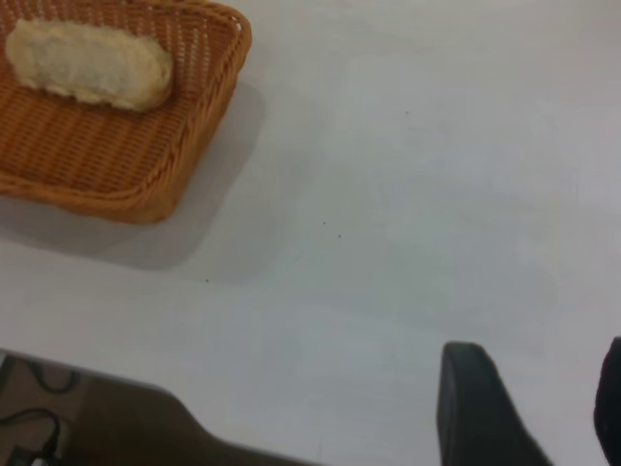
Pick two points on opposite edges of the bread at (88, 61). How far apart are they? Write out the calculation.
Real size ≈ 6.3 cm
Edges: (82, 101), (94, 26)
Apparent size = √((94 - 82)² + (101 - 26)²) = 76 px
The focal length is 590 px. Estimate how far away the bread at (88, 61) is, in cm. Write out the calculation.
Distance from the camera = focal length × real size / apparent size = 590 × 6.3 / 76 = 48.9 cm
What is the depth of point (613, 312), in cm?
43.6
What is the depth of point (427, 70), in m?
0.549
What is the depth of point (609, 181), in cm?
48.9
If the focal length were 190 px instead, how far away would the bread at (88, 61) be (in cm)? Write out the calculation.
Distance from the camera = focal length × real size / apparent size = 190 × 6.3 / 76 = 15.8 cm
